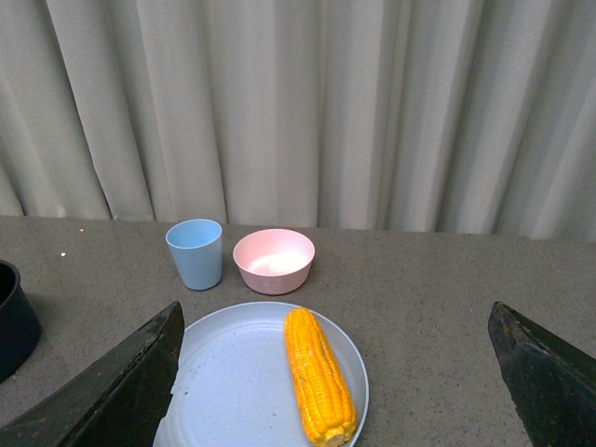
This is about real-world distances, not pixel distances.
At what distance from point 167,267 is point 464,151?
1.754ft

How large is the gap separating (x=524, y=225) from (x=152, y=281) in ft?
2.130

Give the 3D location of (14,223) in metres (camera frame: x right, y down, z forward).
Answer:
(-0.555, -0.008, 0.717)

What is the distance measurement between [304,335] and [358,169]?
1.095 feet

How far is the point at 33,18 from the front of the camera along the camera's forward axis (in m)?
0.537

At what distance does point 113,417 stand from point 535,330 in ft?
0.299

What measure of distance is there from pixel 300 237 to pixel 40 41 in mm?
492

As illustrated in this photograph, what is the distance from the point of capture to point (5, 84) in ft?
1.934

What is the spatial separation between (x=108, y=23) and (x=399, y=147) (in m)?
0.499

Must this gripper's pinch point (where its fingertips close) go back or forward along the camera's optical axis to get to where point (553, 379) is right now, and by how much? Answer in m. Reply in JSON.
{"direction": "back", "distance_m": 0.023}

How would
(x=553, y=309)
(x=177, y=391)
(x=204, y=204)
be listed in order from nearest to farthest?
(x=177, y=391), (x=553, y=309), (x=204, y=204)

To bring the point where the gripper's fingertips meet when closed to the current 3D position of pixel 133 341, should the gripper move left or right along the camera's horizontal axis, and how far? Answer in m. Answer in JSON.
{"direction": "left", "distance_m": 0.044}

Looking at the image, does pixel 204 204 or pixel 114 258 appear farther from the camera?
pixel 204 204

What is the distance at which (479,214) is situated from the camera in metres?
0.664

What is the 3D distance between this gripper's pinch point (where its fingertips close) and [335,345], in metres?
0.338

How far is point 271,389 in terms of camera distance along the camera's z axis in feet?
1.290

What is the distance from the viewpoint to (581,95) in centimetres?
53.5

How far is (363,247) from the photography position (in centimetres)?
63.8

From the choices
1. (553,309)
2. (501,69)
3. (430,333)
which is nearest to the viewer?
(430,333)

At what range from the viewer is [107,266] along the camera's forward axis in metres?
0.594

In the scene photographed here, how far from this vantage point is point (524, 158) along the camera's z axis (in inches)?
24.87

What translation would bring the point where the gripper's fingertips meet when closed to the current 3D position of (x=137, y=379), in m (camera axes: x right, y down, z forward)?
(-0.041, 0.009, -0.025)

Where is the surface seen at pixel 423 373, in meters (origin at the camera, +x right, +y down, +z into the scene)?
(0.140, 0.163, 0.413)

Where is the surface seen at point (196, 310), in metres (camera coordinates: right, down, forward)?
(-0.139, 0.113, 0.506)

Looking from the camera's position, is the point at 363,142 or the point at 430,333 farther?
the point at 363,142

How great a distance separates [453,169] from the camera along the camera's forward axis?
25.96 inches

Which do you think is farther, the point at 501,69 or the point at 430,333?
the point at 501,69
